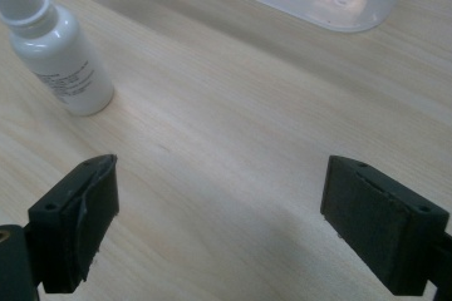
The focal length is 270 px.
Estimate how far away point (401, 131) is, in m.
0.141
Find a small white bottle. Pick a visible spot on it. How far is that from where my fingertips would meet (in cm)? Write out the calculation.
Where the fingertips would meet: at (215, 166), depth ~ 11.2 cm
Small white bottle: at (62, 62), depth ~ 12.1 cm
Forward = object depth - fingertip depth = 12.1 - 11.2 = 0.9 cm
Right of the fingertips ~ -6.8 cm
Down from the fingertips ~ -4.6 cm
Total distance = sqrt(forward**2 + right**2 + down**2) = sqrt(0.9**2 + (-6.8)**2 + (-4.6)**2) = 8.3 cm
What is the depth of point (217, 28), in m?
0.178
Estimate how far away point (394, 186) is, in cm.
7.1
